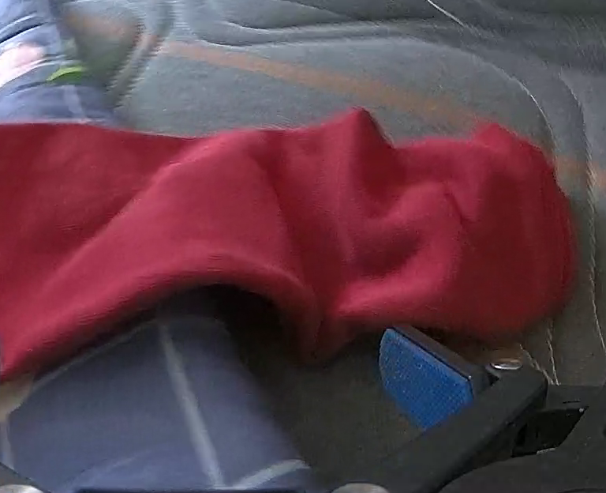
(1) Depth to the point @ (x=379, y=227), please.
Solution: Around 20.3 cm
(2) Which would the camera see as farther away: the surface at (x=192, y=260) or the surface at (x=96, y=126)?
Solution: The surface at (x=96, y=126)
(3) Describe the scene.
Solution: A length of red cloth stretches in from the left across a grey, stitched surface that looks like a mattress. Blue-grey fabric with pale lines lies partly beneath it. A black gripper with a blue textured pad reaches in at the lower right.
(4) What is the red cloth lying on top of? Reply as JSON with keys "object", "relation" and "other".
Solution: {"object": "red cloth", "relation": "on", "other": ["blue-grey fabric with pale lines", "grey quilted surface"]}
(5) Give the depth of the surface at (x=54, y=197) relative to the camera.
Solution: Around 22.4 cm
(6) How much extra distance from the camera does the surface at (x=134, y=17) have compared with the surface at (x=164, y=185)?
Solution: Around 17.4 cm
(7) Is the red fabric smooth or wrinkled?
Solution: The red fabric is wrinkled, with several raised folds.
